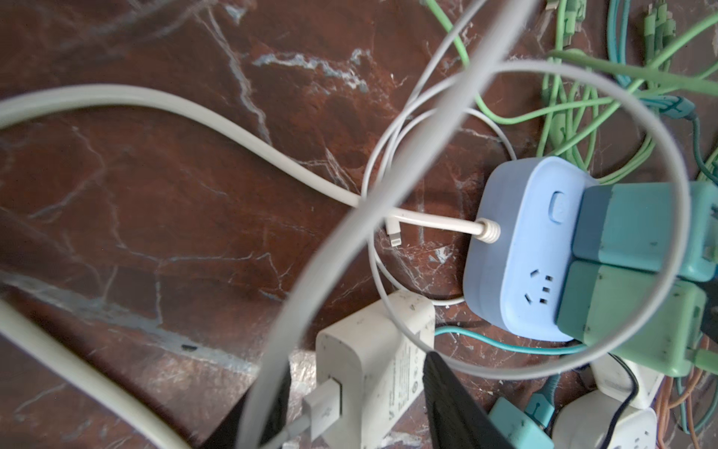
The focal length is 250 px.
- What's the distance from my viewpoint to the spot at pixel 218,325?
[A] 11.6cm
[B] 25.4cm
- A
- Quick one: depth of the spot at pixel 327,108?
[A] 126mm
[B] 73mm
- A
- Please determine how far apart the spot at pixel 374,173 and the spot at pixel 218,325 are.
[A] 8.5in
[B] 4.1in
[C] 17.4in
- B
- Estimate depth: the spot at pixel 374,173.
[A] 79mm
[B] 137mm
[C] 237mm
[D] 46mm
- B
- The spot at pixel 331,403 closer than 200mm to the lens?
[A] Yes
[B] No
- A
